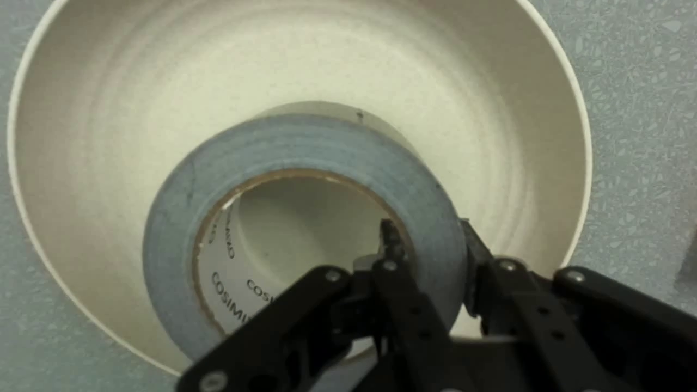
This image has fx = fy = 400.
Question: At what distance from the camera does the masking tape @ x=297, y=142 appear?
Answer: 13.1 centimeters.

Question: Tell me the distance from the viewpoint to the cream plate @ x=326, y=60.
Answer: 17.2 centimeters.

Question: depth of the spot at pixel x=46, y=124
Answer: 16.2 centimeters.

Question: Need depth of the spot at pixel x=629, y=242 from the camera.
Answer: 22.7 centimeters.

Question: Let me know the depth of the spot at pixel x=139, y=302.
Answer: 21.2 centimeters.

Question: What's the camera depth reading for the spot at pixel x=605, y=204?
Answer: 21.5 centimeters.

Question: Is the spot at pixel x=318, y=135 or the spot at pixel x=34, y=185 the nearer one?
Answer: The spot at pixel x=318, y=135.

